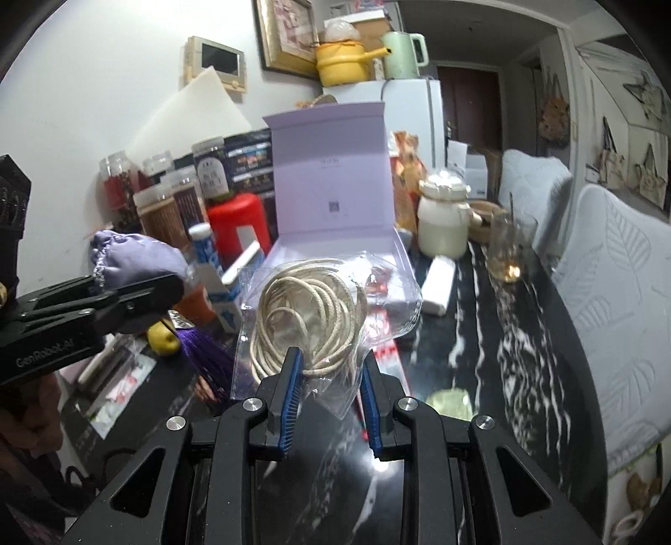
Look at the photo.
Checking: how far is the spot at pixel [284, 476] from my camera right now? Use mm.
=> Looks like 185mm.
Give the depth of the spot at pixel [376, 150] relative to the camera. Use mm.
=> Close to 427mm.
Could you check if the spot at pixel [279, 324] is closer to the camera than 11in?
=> Yes.
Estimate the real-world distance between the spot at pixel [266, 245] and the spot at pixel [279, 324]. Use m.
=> roughly 0.338m
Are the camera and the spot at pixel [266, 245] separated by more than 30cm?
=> Yes.
